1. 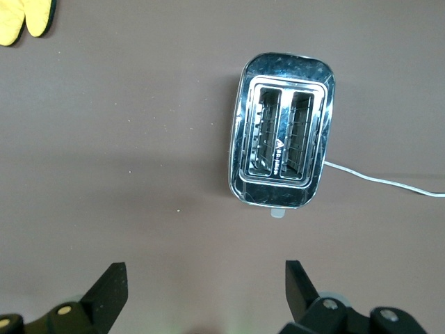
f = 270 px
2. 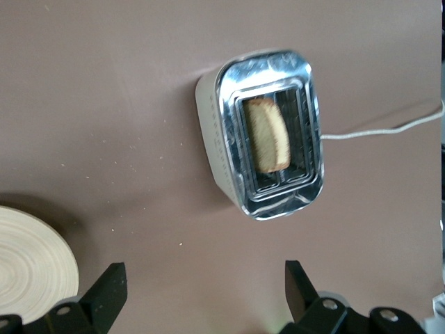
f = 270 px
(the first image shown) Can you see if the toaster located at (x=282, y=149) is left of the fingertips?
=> no
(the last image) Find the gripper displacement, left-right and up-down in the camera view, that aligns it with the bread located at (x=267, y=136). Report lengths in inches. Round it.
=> Approximately 3in right and 3in up.
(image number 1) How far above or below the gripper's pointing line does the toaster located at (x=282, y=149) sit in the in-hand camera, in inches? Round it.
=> Approximately 2in up.
